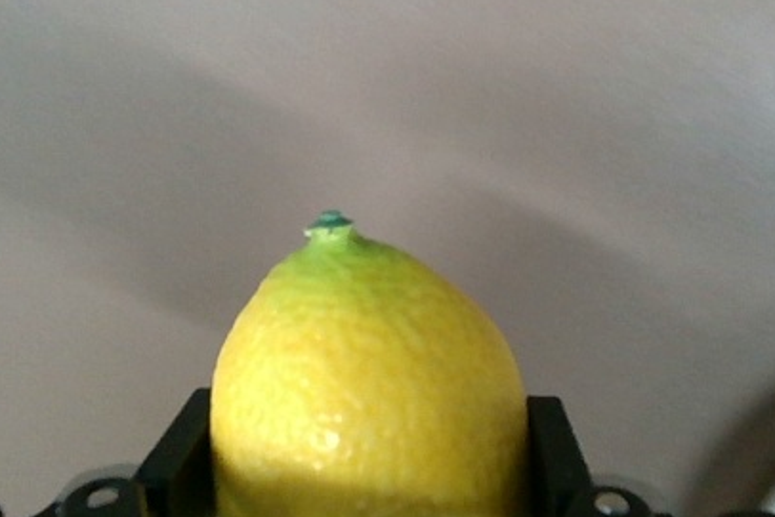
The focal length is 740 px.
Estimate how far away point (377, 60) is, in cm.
24.1
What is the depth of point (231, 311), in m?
0.264
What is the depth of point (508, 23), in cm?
23.8
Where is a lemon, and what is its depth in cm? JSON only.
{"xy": [367, 418], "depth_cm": 12.2}
